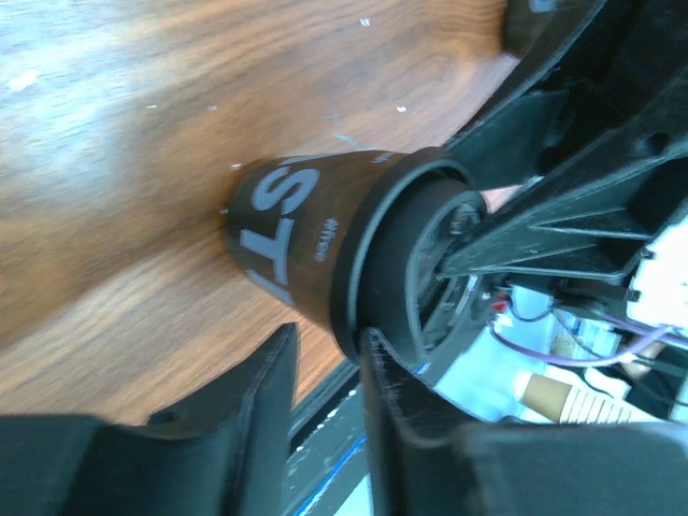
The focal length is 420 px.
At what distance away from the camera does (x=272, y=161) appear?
7.99 inches

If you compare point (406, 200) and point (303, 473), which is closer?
point (406, 200)

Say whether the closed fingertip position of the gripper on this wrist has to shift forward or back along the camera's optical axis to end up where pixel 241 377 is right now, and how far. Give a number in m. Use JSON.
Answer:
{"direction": "back", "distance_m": 0.056}

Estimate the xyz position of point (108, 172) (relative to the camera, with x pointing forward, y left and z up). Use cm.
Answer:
(15.8, 9.2, 3.4)

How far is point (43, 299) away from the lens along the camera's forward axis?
0.503ft

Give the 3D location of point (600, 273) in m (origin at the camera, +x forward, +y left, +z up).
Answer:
(0.173, -0.104, -0.005)

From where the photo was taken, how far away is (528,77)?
0.167 meters

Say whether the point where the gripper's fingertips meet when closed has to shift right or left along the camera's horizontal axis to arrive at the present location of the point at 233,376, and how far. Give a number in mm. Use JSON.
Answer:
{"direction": "left", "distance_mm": 18}

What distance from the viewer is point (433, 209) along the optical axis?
0.455ft

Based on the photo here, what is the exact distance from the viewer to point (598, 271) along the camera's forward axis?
6.82 inches

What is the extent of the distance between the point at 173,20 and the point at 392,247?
0.404 feet

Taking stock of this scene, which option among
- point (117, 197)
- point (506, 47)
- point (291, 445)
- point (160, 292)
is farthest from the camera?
point (506, 47)

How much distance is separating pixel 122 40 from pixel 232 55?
0.047 metres

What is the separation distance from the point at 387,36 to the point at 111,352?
0.759 ft

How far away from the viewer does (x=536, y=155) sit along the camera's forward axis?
0.650 feet

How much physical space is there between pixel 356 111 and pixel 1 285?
0.194 m

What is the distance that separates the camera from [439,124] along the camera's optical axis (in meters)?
0.332

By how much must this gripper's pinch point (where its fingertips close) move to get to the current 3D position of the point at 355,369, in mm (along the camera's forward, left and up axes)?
(199, -12, -65)

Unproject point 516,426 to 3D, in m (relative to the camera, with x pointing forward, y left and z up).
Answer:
(0.034, -0.014, -0.013)

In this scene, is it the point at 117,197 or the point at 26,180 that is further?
the point at 117,197

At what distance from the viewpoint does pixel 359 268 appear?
137mm

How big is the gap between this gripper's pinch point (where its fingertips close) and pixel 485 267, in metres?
0.070

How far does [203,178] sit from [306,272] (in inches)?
2.91

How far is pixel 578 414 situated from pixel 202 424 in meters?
0.831

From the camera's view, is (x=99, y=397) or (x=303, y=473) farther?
(x=303, y=473)

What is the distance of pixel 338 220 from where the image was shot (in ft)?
0.481

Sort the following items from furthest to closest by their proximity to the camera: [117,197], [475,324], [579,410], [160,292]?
[579,410]
[475,324]
[160,292]
[117,197]
